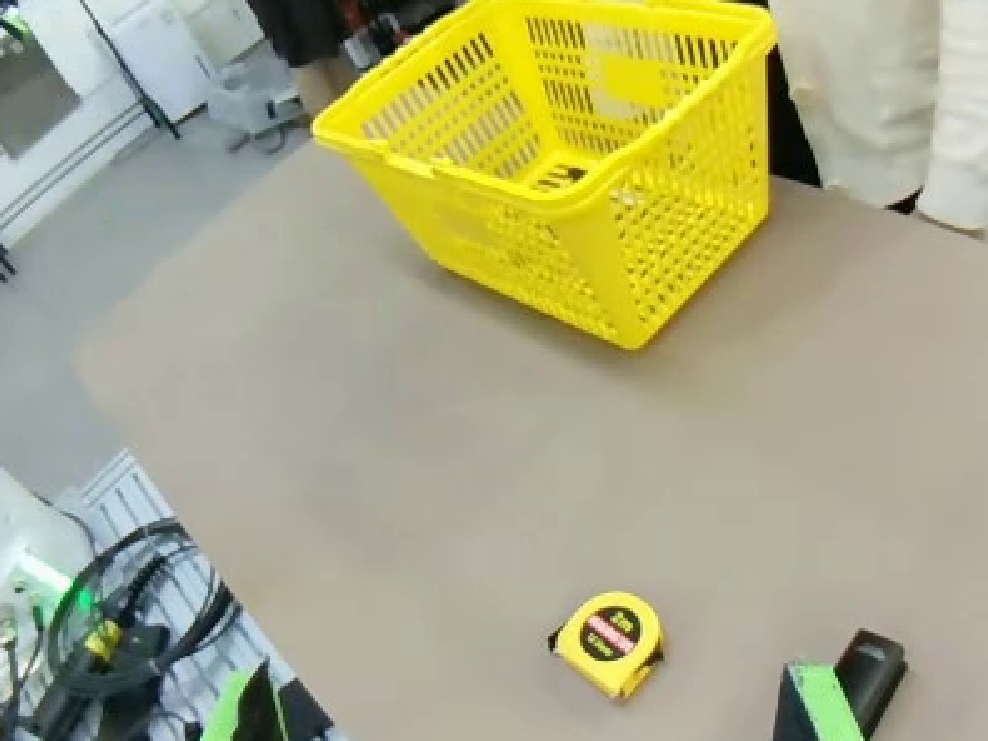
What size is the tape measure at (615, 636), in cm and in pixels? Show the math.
Actual size ≈ 5.8 cm
Edges: (584, 674), (645, 601)
Size in the image = sqrt((645 - 584)^2 + (674 - 601)^2) = 95 px
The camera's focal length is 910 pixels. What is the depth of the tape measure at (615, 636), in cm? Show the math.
Distance = focal length * actual size / size in the image = 910 * 5.8 / 95 = 55.6 cm
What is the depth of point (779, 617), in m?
0.53
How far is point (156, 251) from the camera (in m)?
3.21
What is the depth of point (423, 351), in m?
0.81
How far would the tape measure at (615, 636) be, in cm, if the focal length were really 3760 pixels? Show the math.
Distance = focal length * actual size / size in the image = 3760 * 5.8 / 95 = 229.6 cm
